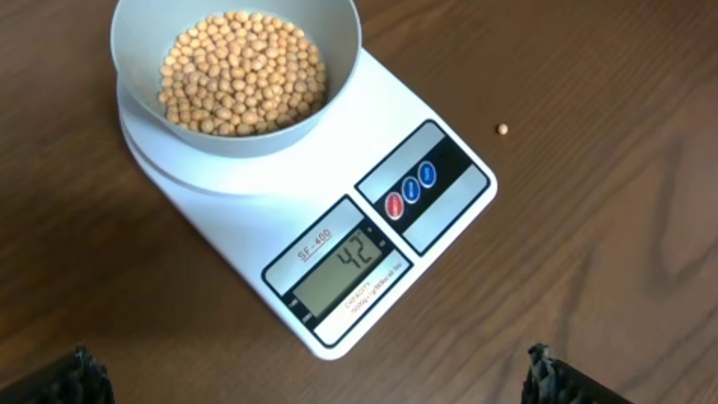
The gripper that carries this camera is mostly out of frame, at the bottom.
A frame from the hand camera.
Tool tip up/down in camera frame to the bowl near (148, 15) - up
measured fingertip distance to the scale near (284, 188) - 19 cm
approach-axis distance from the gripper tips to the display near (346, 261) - 16 cm
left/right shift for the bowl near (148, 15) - left: 9 cm
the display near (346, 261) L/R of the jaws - right
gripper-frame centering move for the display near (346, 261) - right: 2 cm, then down: 7 cm
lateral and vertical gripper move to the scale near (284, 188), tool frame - left: 2 cm, then down: 4 cm
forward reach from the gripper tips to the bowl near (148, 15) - 20 cm
